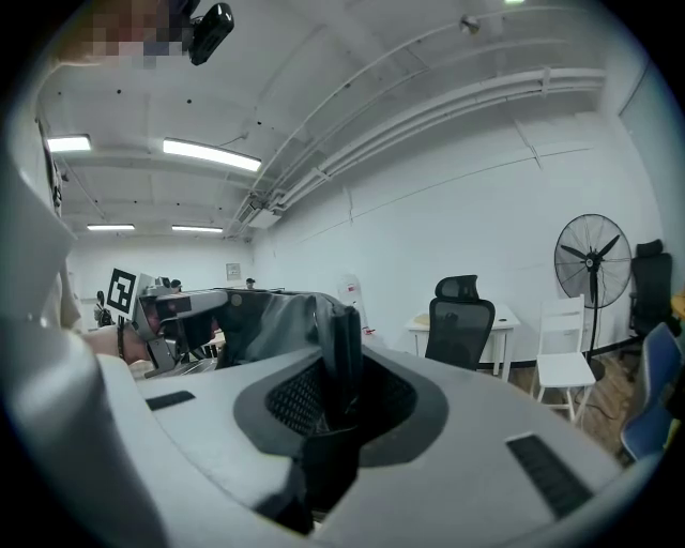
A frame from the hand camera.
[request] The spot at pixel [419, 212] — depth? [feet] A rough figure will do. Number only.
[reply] 6
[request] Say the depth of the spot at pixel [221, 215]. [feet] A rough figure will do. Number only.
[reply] 13
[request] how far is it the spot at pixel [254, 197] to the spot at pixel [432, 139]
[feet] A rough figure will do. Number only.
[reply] 10
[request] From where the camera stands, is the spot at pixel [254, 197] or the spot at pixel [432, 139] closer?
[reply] spot at pixel [432, 139]
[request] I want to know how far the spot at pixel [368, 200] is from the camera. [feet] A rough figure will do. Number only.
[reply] 8
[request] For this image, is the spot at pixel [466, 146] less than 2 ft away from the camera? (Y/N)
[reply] N
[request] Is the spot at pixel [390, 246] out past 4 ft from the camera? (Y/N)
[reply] Y
